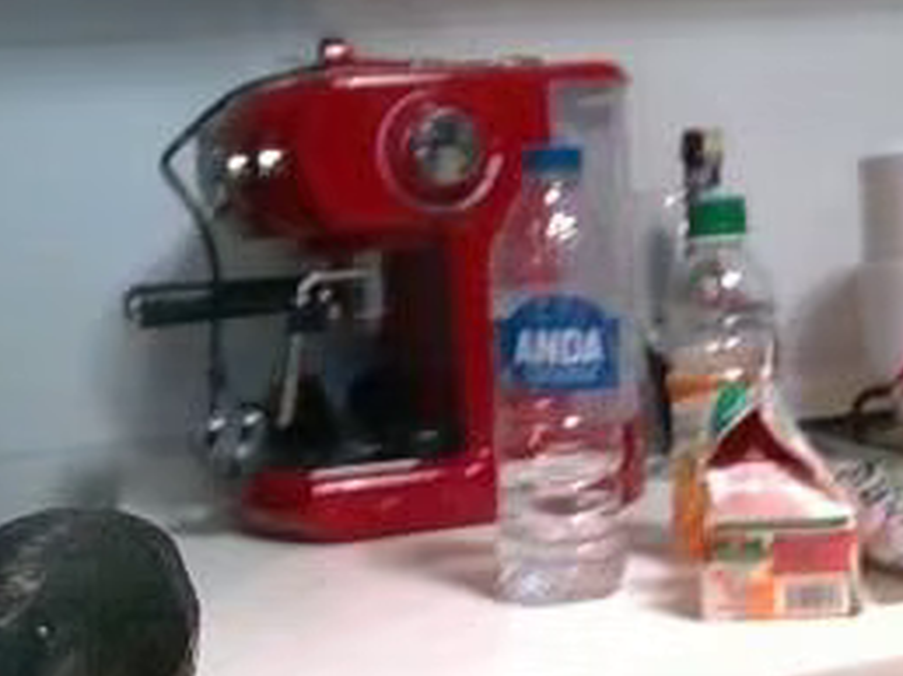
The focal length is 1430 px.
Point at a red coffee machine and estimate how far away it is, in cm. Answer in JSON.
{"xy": [397, 295], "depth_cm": 91.4}
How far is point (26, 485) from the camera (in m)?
0.966
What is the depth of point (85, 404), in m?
0.972
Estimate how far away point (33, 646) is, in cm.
7.7
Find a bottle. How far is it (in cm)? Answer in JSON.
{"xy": [558, 425], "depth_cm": 65.2}
